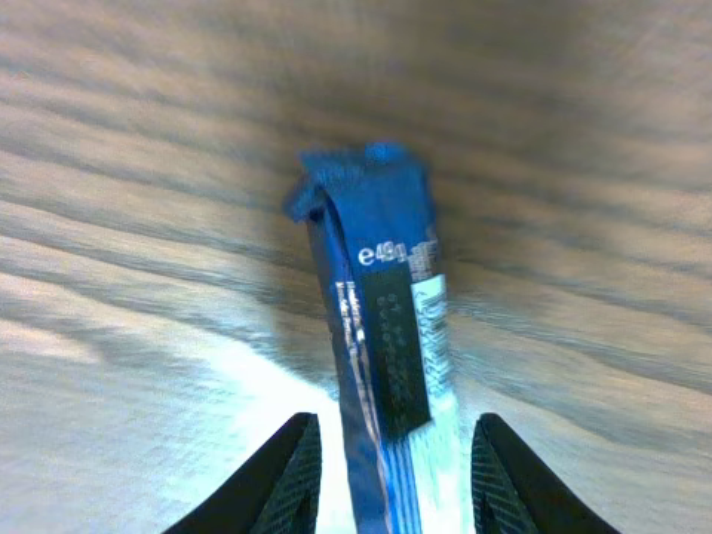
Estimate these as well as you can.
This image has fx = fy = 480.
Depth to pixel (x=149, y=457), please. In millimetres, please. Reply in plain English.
The distance between the lens and pixel (x=149, y=457) is 136 millimetres.

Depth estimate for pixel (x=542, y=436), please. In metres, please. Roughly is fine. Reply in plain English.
The distance between the lens and pixel (x=542, y=436) is 0.13 metres.

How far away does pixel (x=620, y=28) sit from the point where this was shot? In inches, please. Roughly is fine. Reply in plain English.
Seen from the camera, pixel (x=620, y=28) lies at a depth of 4 inches.

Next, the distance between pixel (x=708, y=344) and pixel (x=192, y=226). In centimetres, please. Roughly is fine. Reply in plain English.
Straight-line distance, pixel (x=708, y=344) to pixel (x=192, y=226): 14 centimetres.

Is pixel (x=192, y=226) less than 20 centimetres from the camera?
yes

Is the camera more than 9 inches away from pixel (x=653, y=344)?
no

